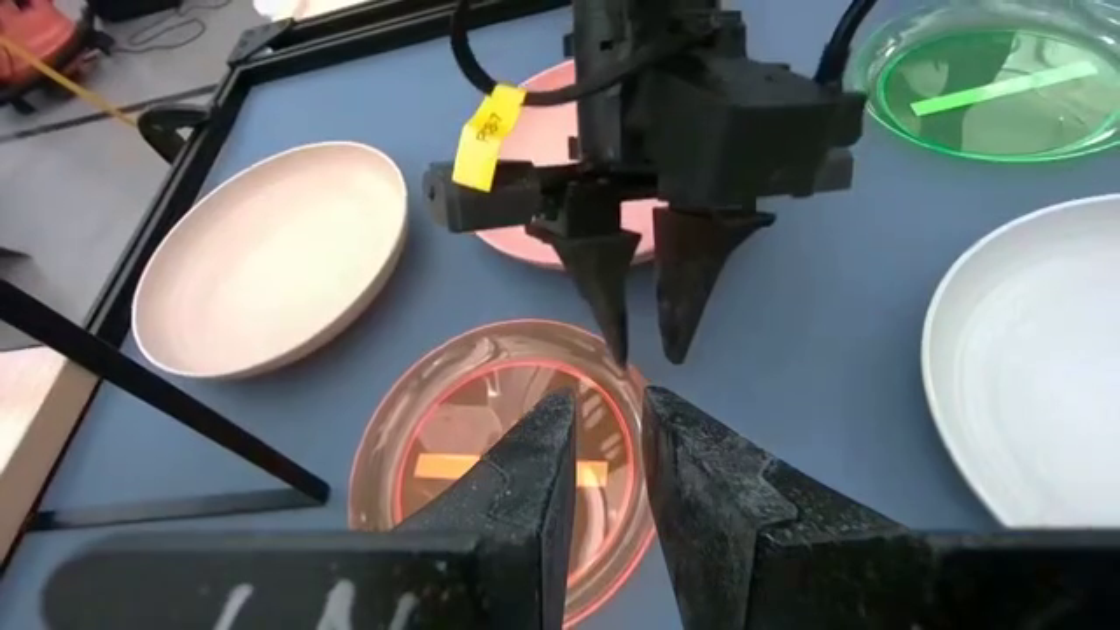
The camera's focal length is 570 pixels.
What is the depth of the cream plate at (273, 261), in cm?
36.3
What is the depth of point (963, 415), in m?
0.229
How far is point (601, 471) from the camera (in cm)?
26.6
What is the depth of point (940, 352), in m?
0.241
